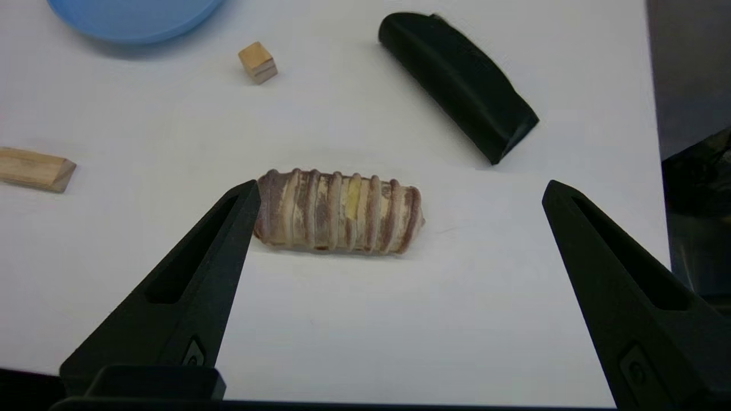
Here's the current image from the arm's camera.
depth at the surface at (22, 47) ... 40.1 centimetres.
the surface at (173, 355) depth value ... 7.2 centimetres.
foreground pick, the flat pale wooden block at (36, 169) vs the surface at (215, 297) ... The surface at (215, 297).
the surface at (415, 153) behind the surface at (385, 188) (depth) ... 5.6 centimetres.
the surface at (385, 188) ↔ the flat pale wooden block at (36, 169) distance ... 32.2 centimetres.
